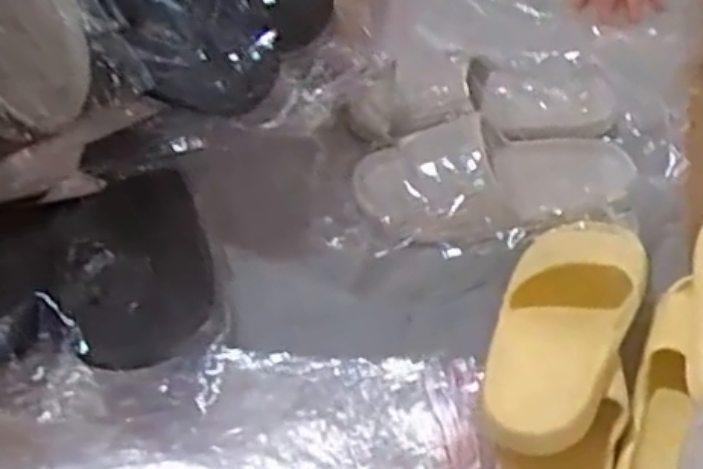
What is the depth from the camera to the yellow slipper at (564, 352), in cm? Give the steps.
Edge pixels: (604, 222), (510, 450)
Actual size parallel to the image plane: about 19.9 cm
Size in the image = sqrt((604 - 510)^2 + (450 - 222)^2) = 247 px
Focal length: about 920 px
Distance from the camera = focal length * actual size / size in the image = 920 * 19.9 / 247 = 74.1 cm
